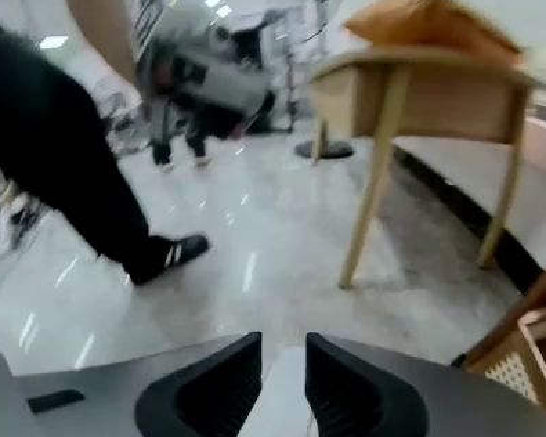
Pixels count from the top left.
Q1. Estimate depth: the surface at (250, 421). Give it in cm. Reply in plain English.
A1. The depth is 25.4 cm.

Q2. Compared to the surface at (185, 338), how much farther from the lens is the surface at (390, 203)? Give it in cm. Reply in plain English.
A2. Looks like 34.7 cm.

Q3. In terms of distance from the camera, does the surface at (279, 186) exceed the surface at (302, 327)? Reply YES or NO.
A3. YES

